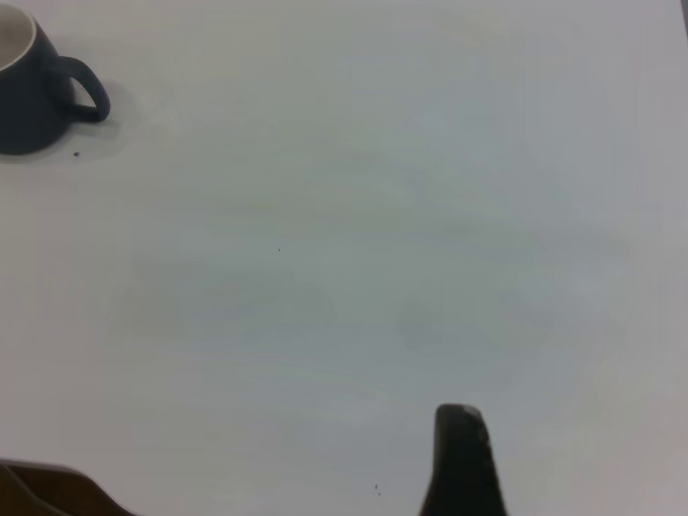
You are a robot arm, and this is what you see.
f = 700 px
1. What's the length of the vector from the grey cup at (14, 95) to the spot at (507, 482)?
approx. 16.9 inches
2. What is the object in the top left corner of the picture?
It is a dark mug with a pale inside.
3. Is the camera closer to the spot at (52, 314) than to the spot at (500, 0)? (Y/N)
Y
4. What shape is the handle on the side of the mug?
The mug's handle is a curved loop.
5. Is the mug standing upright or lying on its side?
Standing upright
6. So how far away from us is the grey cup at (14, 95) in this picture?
approx. 19.7 inches
